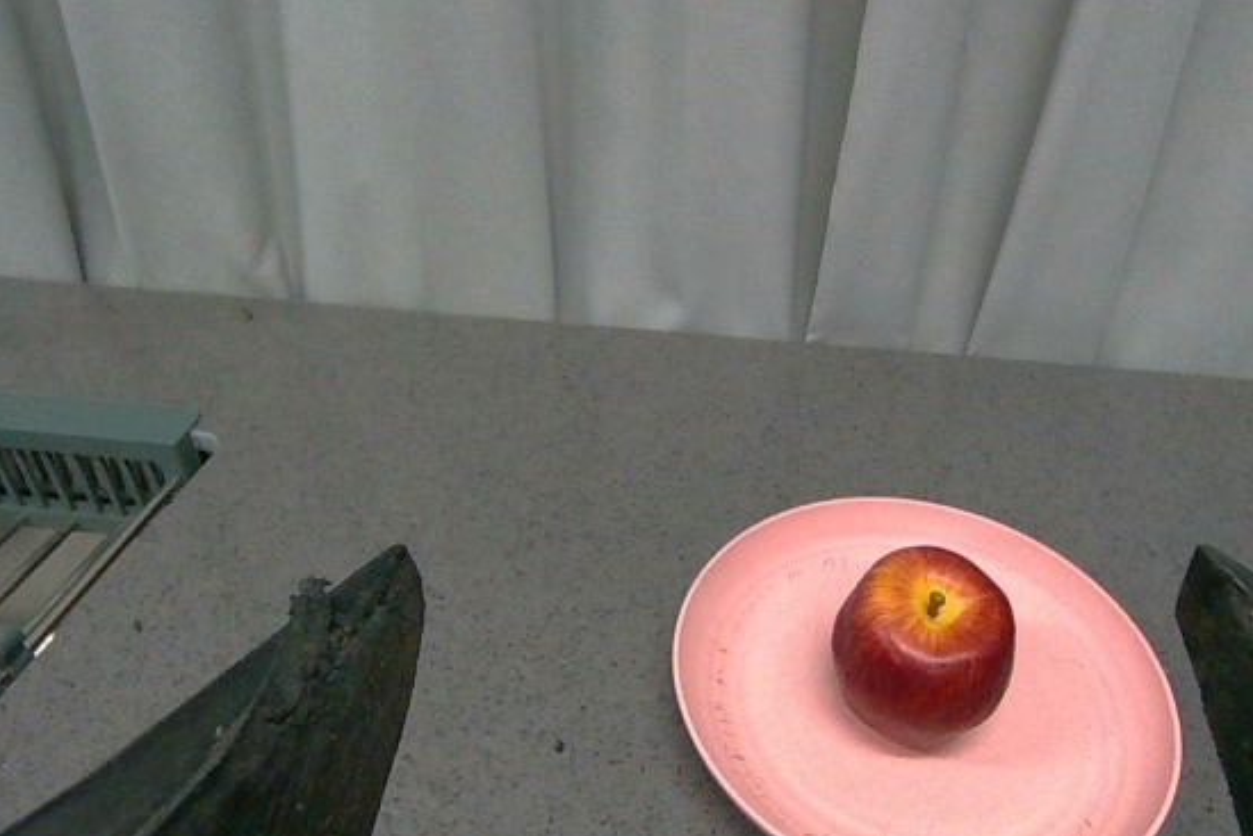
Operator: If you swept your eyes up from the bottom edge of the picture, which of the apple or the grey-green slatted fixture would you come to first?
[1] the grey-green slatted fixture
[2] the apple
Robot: 2
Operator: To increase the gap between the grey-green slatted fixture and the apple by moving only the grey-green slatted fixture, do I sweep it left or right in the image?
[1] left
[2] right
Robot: 1
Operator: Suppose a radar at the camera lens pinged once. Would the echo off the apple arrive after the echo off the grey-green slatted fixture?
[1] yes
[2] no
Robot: 2
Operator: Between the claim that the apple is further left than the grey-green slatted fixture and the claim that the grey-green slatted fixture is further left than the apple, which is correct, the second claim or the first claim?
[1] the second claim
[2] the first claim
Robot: 1
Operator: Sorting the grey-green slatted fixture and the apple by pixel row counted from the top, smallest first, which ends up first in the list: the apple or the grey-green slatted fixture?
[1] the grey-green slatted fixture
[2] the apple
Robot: 1
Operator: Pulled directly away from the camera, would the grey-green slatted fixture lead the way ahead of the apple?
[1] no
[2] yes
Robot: 2
